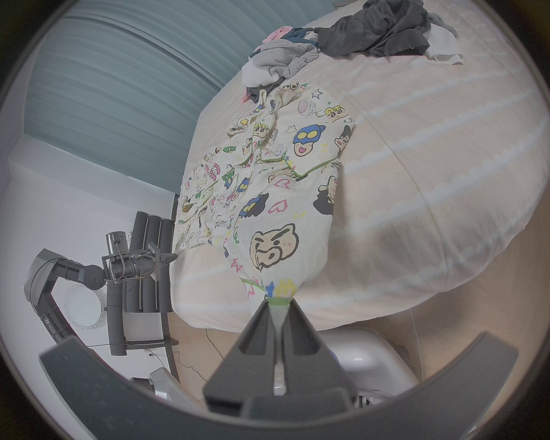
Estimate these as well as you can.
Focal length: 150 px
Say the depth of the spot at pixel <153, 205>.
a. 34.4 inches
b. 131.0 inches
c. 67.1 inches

c

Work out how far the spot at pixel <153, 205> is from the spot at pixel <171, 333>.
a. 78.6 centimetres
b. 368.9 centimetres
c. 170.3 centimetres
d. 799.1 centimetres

c

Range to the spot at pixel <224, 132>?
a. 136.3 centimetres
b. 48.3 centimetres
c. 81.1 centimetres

b

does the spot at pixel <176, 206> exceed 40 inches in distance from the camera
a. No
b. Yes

b

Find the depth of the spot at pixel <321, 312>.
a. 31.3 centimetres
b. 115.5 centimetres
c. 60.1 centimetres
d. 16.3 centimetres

d

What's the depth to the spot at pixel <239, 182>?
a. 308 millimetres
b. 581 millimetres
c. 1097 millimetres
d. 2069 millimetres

a

